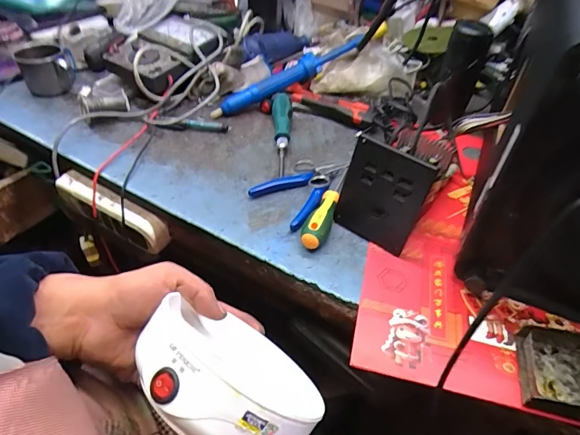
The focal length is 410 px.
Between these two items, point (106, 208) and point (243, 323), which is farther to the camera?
point (106, 208)

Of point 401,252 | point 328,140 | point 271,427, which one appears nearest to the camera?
point 271,427

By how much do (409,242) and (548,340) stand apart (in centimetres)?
16.0

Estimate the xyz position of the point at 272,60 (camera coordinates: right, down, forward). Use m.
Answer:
(-0.031, -0.274, 0.713)

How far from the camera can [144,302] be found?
1.144 feet

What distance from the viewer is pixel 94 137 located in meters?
0.582

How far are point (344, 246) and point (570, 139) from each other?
0.237 m

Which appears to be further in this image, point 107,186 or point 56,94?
point 56,94

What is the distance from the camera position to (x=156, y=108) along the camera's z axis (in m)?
0.630

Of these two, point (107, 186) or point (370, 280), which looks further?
point (107, 186)

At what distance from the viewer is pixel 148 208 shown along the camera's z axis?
1.702 feet

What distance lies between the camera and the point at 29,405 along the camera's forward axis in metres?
0.229

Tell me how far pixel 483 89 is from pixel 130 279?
69.1 centimetres

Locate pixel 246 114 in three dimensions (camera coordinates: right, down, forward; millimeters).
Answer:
(-70, -163, 648)

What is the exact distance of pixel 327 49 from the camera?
2.230ft

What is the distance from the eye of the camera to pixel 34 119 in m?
0.626

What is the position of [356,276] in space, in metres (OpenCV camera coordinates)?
(0.070, 0.063, 0.430)

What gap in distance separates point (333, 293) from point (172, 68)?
421 mm

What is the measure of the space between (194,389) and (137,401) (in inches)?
5.88

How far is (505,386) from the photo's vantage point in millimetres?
354

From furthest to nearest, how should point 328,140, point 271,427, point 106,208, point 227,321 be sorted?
point 328,140, point 106,208, point 227,321, point 271,427

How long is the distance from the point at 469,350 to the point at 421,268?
9.9cm

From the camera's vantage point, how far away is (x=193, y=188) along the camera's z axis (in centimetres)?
52.9
